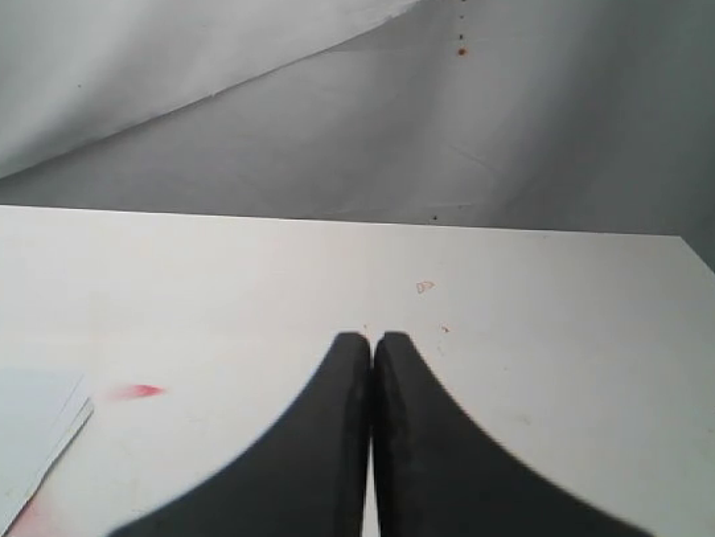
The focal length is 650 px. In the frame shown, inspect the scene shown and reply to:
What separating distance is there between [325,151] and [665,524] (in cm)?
68.2

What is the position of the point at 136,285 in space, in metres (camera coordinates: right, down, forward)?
(-0.189, 0.014, 0.563)

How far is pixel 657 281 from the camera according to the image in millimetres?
604

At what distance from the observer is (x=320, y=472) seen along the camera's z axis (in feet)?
0.235

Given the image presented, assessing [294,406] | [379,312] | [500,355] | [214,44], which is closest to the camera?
[294,406]

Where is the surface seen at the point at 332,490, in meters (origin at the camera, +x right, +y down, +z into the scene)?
(-0.003, 0.022, 0.067)

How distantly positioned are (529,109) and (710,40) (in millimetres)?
242

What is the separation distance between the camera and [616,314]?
1.806 ft

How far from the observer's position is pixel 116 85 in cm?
88.3

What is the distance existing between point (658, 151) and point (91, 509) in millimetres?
847

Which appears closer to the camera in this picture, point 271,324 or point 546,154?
point 271,324

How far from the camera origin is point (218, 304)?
0.540 metres

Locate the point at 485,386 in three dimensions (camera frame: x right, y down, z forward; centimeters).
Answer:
(8.9, 8.2, 45.8)

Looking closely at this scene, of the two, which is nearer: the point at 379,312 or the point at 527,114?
the point at 379,312

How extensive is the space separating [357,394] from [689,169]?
0.972 m

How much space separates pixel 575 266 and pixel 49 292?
46.9cm

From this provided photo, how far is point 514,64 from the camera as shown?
86.5cm

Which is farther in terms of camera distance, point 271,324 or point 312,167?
point 312,167

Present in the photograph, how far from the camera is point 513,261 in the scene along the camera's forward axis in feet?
2.063

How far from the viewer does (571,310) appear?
21.74 inches

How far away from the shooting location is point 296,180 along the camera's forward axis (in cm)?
95.6

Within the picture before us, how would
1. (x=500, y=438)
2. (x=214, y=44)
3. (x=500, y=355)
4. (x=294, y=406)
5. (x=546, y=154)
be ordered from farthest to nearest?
(x=546, y=154) > (x=214, y=44) > (x=500, y=355) > (x=500, y=438) > (x=294, y=406)

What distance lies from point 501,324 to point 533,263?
12.1cm
